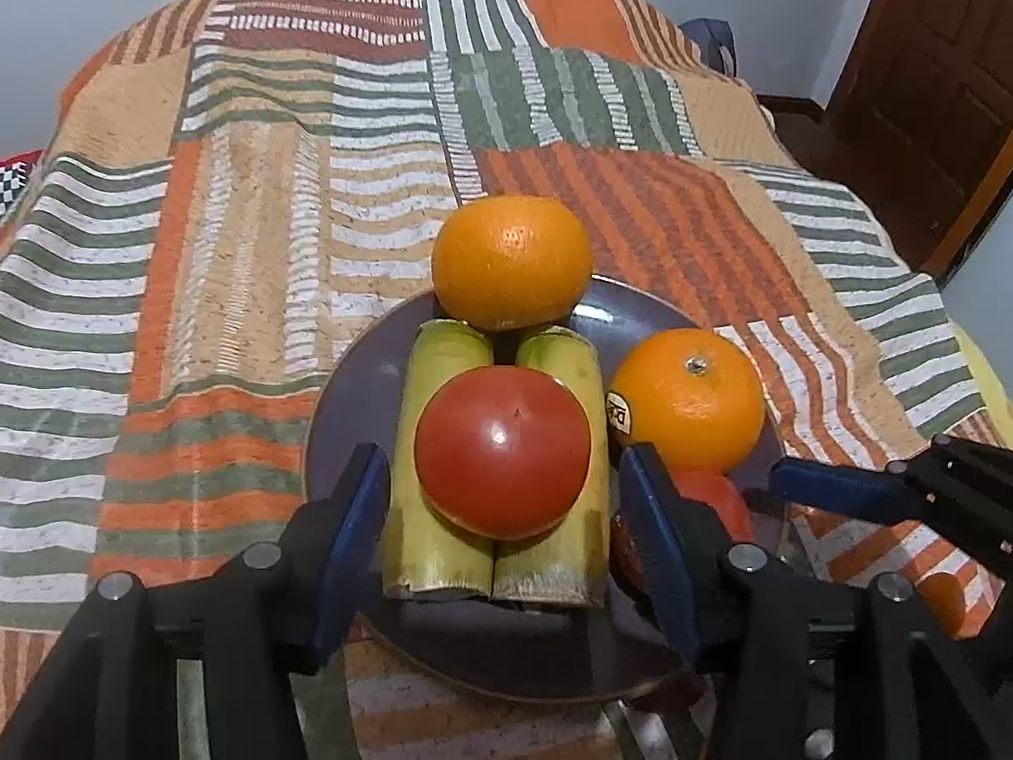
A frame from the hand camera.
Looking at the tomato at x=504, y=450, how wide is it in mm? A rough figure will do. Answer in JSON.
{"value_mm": 47}

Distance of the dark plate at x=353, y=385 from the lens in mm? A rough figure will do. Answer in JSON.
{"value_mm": 207}

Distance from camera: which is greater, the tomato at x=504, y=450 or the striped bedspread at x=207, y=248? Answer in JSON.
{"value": "striped bedspread"}

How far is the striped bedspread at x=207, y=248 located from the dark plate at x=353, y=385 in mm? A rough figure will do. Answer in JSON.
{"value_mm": 129}

